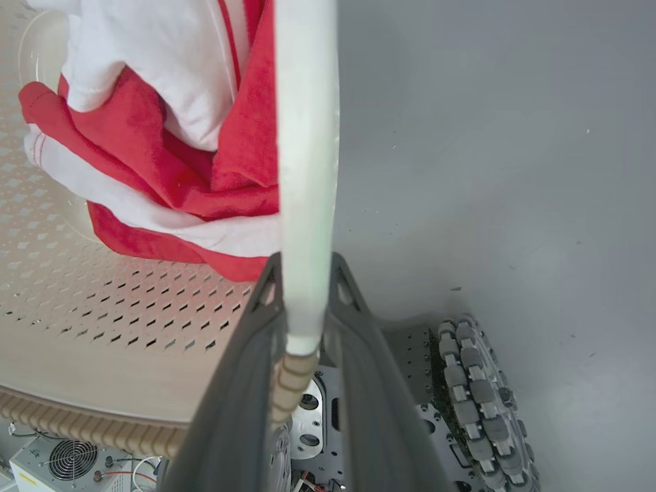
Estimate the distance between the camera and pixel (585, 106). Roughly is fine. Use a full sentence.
From where the picture was taken, pixel (585, 106) is about 353 mm away.
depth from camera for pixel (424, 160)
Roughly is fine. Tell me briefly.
The z-distance from the camera to pixel (424, 160) is 405 mm.
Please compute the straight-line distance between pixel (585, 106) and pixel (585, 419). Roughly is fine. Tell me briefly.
Between pixel (585, 106) and pixel (585, 419), the distance is 444 mm.
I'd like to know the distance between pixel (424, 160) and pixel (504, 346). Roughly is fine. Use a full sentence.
Measured in 3D, the distance from pixel (424, 160) to pixel (504, 346) is 287 mm.
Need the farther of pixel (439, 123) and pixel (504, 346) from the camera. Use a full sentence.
In terms of distance to the camera, between pixel (439, 123) and pixel (504, 346) the larger belongs to pixel (504, 346).
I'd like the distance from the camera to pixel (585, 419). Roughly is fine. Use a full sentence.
From the viewpoint of this photo, pixel (585, 419) is 515 mm away.
